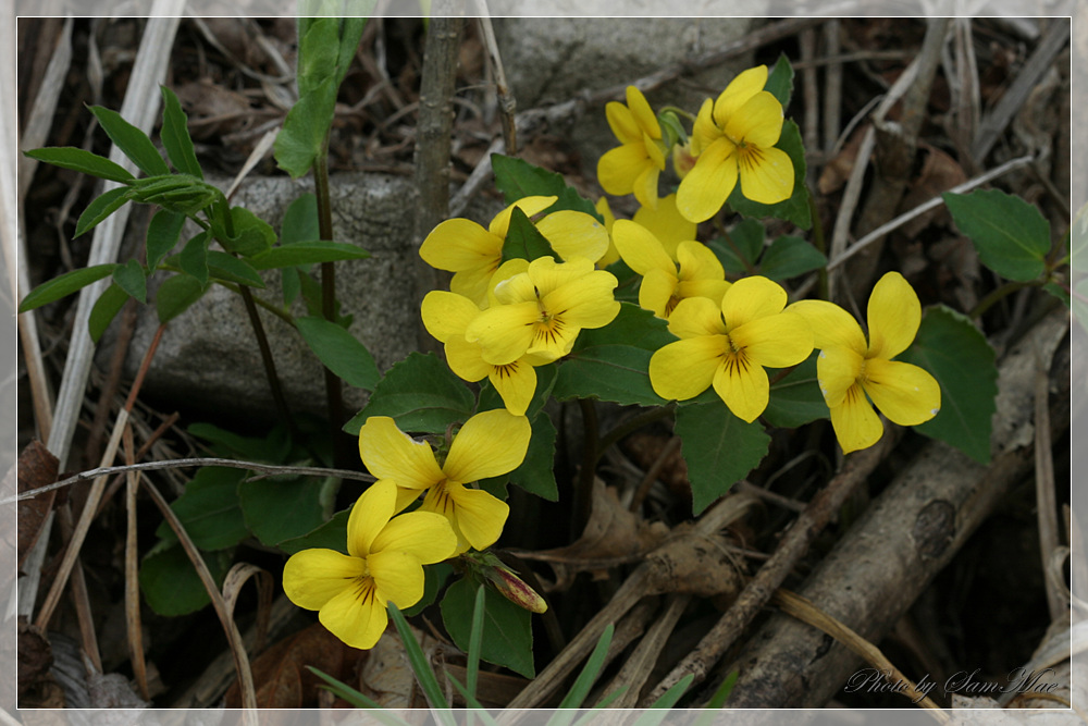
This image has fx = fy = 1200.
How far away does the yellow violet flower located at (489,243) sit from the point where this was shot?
0.159 metres

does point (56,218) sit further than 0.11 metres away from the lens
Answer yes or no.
yes

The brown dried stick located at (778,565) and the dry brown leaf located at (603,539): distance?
0.027 metres

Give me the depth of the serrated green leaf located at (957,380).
0.189 metres

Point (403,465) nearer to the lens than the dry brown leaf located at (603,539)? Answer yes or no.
yes

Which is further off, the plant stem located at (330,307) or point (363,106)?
point (363,106)

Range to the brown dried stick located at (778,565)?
0.183 metres

